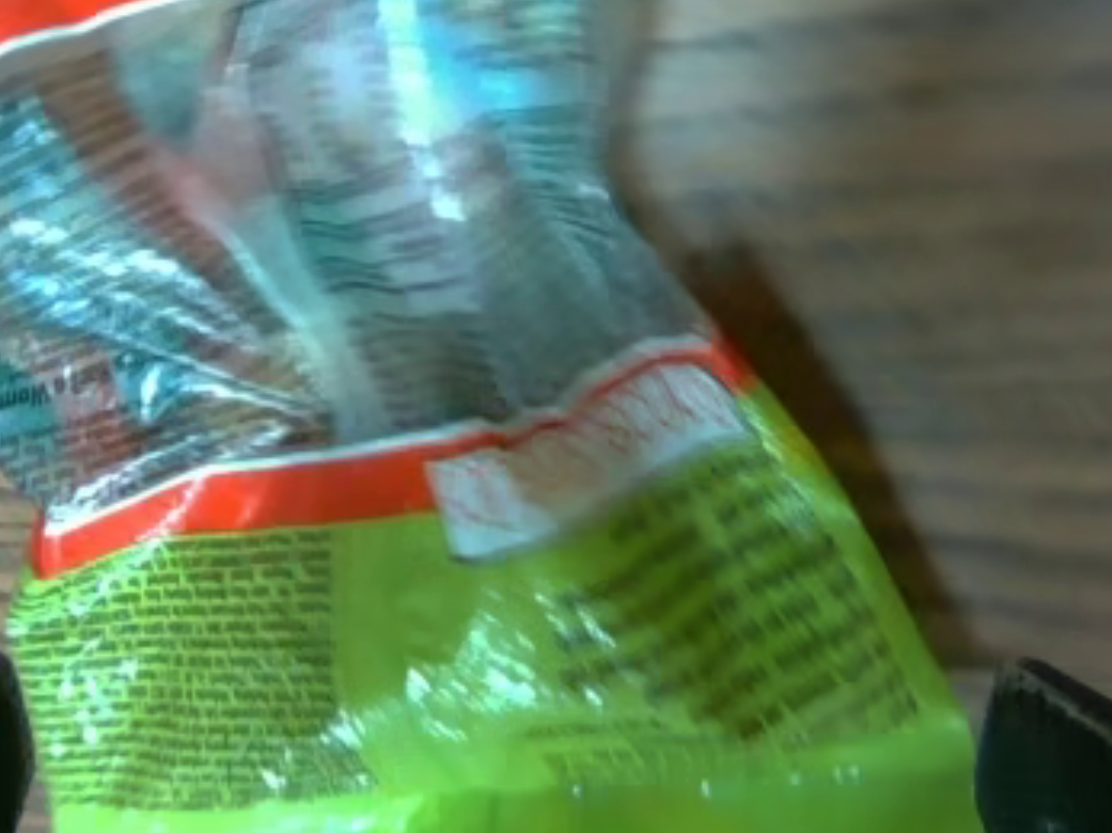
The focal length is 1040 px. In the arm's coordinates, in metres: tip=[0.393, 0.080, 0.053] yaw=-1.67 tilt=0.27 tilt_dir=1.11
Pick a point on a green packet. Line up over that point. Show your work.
Green packet: at (565, 722)
Going straight down, the gripper lands at: (553, 565)
Error right in the image ~ 0.003 m
Error up in the image ~ -0.018 m
Image right, in the arm's axes = (cos(yaw), sin(yaw)) = (cos(-1.67), sin(-1.67)) = (-0.099, -0.995)
Image up, in the arm's axes = (-sin(yaw), cos(yaw)) = (0.995, -0.099)
Move = error right * image right + error up * image up = 0.003 * (-0.099, -0.995) + (-0.018) * (0.995, -0.099) = (-0.018, -0.001) m
Goal = tip + move = (0.393, 0.080) + (-0.018, -0.001) = (0.375, 0.079) m
Length of the move = sqrt((-0.018)**2 + (-0.001)**2) = 0.018 m
Lined up before the move (within 0.02 m)? 0.018 < 0.02, so yes
